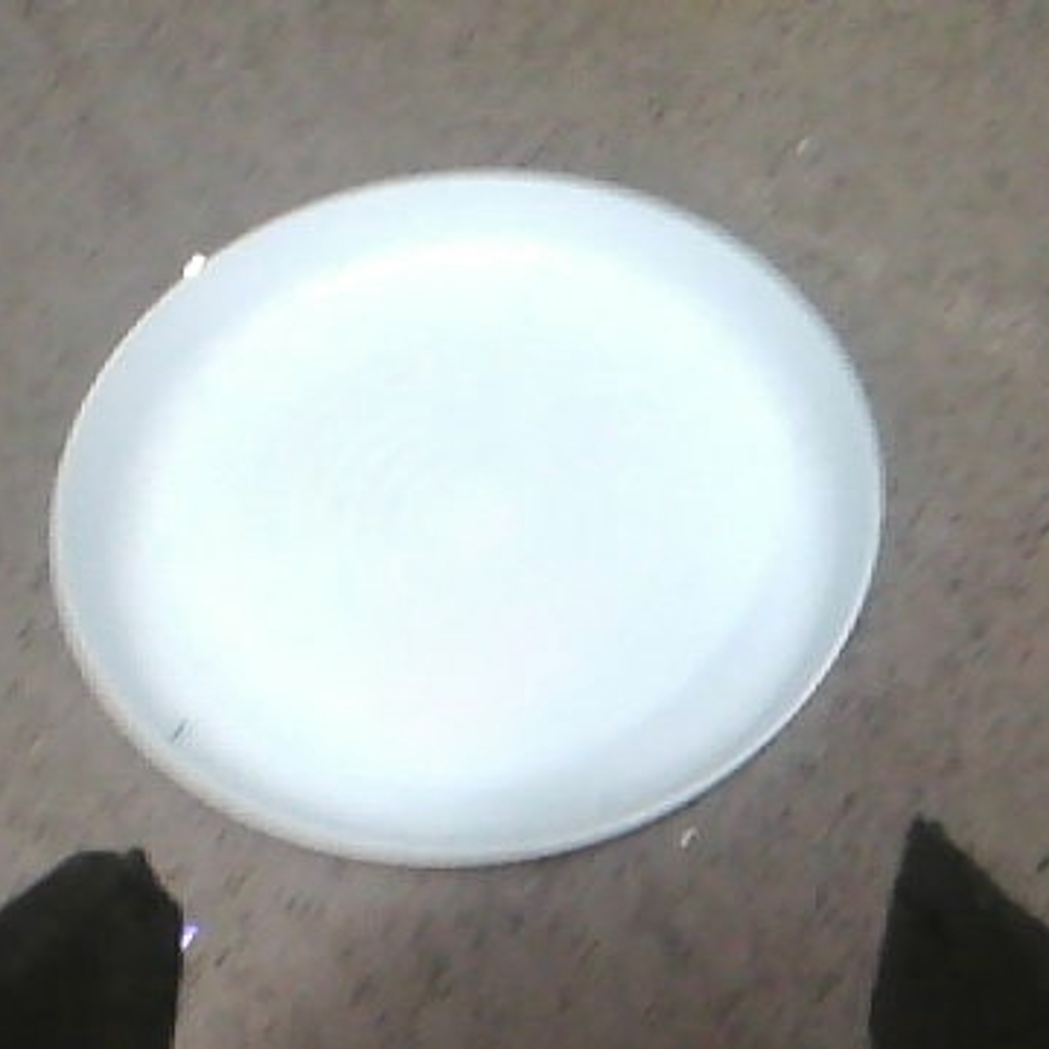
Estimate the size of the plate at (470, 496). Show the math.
Real span ≈ 18.3 cm
Edge pixels: (53, 518), (878, 518)
Apparent span = 878 - 53 = 825 px
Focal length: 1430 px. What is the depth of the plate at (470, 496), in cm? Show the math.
Distance = focal length × real span / apparent span = 1430 × 18.3 / 825 = 31.7 cm
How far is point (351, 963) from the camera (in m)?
0.290
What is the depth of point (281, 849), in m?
0.303
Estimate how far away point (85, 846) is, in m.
0.306
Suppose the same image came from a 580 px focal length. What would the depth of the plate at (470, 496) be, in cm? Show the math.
Distance = focal length × real span / apparent span = 580 × 18.3 / 825 = 12.9 cm
